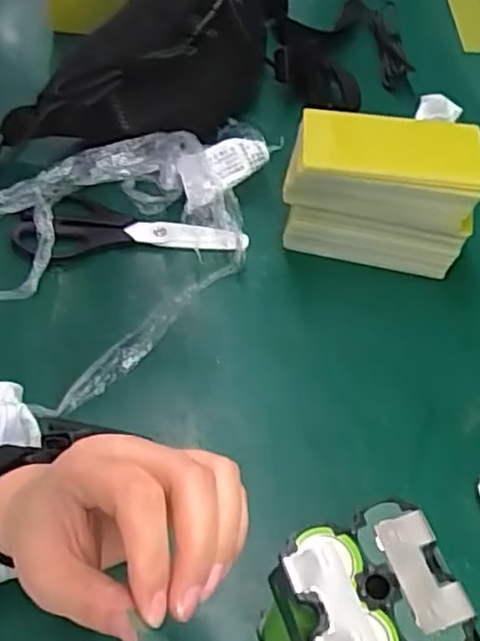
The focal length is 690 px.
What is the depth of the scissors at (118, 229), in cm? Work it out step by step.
Opposite edges: (12, 244), (243, 233)
True size across the view ~ 19.9 cm
Size in pixels = sqrt((243 - 12)**2 + (244 - 233)**2) = 231 px
Depth = focal length * true size / size in pixels = 690 * 19.9 / 231 = 59.4 cm
